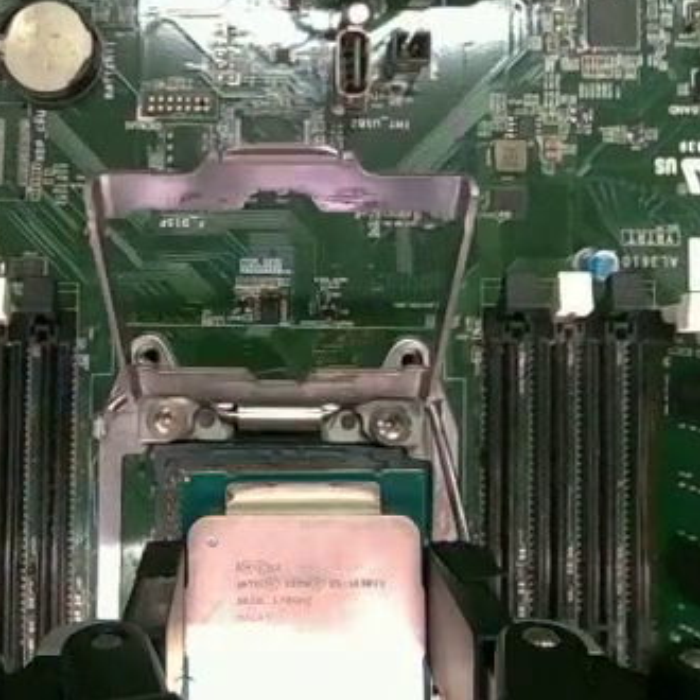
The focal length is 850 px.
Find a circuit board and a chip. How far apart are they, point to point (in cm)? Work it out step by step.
Circuit board: at (696, 457), depth ≈ 15.9 cm
Chip: at (611, 15), depth ≈ 18.3 cm
Difference across the image ≈ 9.1 cm
Depth difference = 18.3 - 15.9 = 2.4 cm
Distance = √(difference across the image² + depth difference²) = √(9.1² + 2.4²) = 9.4 cm
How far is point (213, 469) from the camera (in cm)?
16.0
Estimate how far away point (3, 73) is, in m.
0.182
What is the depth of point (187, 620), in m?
0.154
